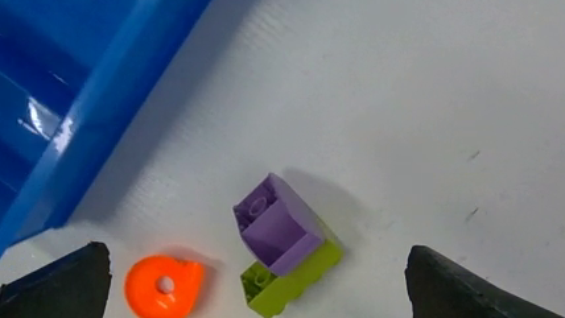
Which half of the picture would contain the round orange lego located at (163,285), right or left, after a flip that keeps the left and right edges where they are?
left
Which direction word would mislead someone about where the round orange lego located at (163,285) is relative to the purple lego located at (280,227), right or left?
right
